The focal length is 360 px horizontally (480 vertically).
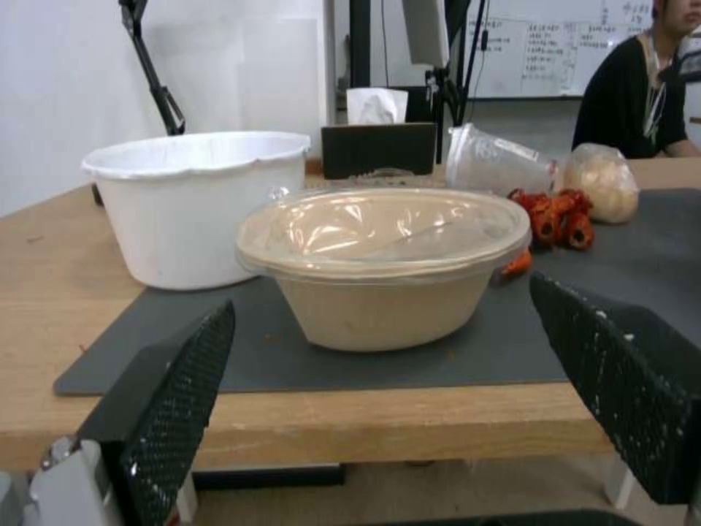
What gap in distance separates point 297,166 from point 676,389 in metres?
0.32

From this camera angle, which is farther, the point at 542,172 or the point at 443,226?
the point at 542,172

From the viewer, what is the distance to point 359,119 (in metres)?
0.73

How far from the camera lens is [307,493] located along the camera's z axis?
1.09 m

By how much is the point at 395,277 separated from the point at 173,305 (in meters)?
0.22

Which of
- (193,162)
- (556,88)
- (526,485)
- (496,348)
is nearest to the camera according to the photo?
(496,348)

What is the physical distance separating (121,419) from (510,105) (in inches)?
117.28

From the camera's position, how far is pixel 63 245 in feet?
1.48

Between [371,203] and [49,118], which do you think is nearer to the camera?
[371,203]

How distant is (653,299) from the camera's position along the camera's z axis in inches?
11.95

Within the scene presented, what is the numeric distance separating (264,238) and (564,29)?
281.8cm

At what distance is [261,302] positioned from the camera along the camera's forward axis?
314 mm

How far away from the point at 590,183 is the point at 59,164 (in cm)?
102.3

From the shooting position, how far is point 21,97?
753 millimetres

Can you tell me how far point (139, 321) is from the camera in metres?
0.29

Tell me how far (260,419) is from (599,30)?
9.906 ft

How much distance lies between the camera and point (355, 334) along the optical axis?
0.754 feet

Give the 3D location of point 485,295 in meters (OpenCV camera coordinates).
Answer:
(0.119, 0.019, 0.311)

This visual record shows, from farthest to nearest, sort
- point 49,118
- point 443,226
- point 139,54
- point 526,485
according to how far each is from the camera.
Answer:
point 526,485
point 49,118
point 139,54
point 443,226

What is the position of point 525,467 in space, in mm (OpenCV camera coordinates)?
(573, 488, 1151)

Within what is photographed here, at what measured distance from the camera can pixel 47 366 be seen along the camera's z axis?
0.25m

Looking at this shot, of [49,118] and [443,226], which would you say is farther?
[49,118]

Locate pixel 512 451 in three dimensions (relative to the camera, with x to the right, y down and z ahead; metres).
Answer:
(0.093, 0.079, 0.202)
